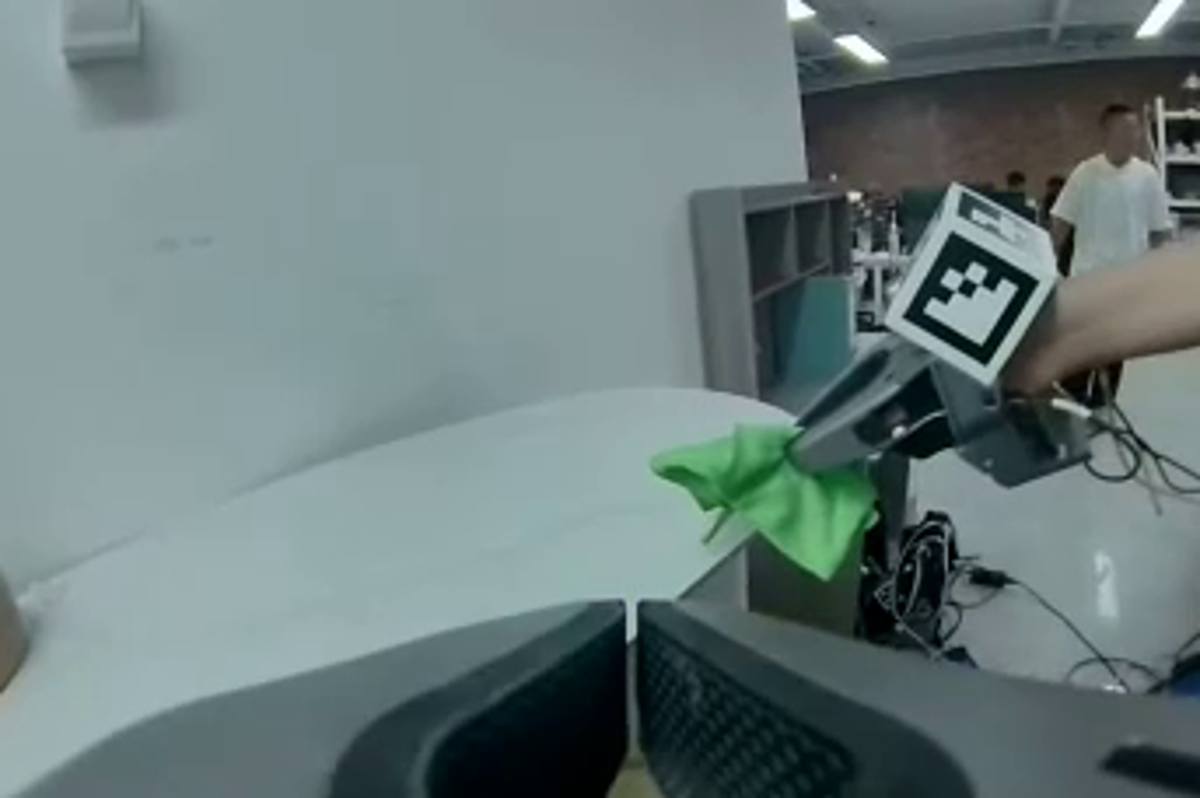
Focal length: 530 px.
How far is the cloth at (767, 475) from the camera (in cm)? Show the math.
Physical span ≈ 7.8 cm
Edge pixels: (748, 535), (783, 425)
Span in the image = √((783 − 748)² + (535 − 425)²) = 115 px
Distance from the camera = focal length × physical span / span in the image = 530 × 7.8 / 115 = 35.9 cm
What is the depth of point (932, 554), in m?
1.25
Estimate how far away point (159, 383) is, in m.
0.50
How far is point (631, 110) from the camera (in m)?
1.11
